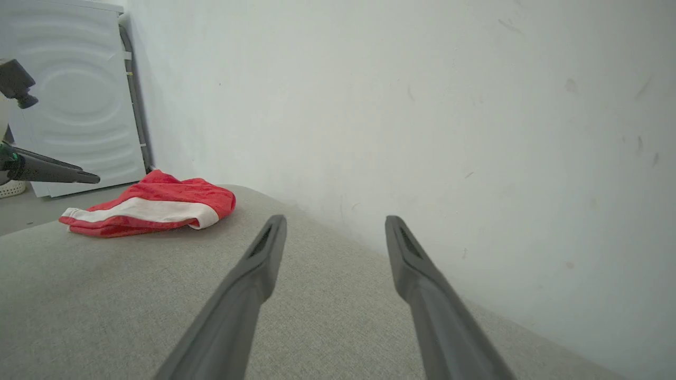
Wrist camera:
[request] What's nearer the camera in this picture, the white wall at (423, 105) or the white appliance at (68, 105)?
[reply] The white wall
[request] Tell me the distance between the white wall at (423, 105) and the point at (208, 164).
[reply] 88.9 centimetres
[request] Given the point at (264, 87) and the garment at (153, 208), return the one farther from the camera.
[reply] The point at (264, 87)
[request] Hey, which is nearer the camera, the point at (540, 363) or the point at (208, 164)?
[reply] The point at (540, 363)
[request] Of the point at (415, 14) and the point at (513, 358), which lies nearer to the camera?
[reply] The point at (513, 358)
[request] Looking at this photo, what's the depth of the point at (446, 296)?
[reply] 6.9 centimetres
